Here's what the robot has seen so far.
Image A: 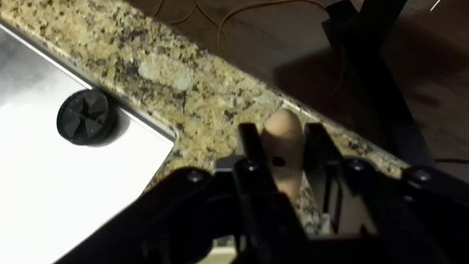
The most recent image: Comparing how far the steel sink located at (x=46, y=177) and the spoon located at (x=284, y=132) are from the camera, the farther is the steel sink.
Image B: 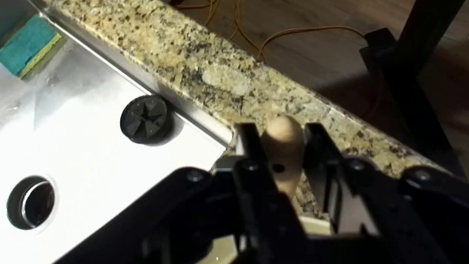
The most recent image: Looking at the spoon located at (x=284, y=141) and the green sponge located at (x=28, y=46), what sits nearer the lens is the spoon.
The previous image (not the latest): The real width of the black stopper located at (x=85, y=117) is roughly 0.09 meters.
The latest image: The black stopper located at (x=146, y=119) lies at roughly 0.63 meters from the camera.
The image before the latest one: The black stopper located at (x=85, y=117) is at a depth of 0.56 meters.
